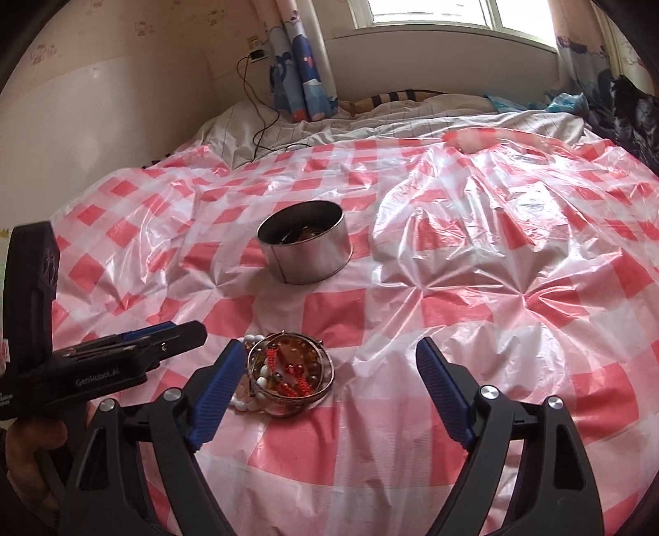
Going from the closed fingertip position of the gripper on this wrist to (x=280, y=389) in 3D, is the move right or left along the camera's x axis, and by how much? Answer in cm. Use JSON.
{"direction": "left", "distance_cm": 3.6}

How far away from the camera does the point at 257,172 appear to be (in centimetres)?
61.9

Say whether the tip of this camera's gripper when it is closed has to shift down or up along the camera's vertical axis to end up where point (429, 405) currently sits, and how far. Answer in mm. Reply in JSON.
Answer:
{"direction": "down", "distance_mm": 35}

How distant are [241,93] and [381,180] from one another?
0.978 m

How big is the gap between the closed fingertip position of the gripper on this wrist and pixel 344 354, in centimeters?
6.1

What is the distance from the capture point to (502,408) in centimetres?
5.9

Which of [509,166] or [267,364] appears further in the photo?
[509,166]

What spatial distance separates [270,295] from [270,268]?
0.037m

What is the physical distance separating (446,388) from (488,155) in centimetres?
52.8

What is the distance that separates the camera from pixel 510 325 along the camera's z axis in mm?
157

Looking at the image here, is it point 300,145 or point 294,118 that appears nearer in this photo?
point 300,145

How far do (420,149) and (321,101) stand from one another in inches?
21.38

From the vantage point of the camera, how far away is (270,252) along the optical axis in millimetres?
248

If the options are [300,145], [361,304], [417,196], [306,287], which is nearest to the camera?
[361,304]

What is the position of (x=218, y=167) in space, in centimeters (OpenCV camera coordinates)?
(-35.4, -34.3, 68.7)

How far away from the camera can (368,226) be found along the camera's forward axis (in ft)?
1.000

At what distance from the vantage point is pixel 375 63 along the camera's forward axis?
2.566 ft

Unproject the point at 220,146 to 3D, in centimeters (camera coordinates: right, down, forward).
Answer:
(-36.0, -42.7, 69.5)

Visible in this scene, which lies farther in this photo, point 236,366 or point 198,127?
point 198,127

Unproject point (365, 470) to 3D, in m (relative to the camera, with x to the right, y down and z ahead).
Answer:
(0.018, 0.102, 0.104)

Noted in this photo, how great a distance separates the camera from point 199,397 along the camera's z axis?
7.0 cm

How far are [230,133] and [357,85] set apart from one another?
57.8cm

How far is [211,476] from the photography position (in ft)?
0.367

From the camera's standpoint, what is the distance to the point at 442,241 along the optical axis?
247 mm

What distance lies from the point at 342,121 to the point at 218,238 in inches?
27.80

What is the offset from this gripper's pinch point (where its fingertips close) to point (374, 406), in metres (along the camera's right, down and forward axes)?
(0.024, 0.039, 0.002)

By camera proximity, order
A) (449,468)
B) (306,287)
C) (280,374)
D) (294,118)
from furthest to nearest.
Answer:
(294,118), (306,287), (280,374), (449,468)
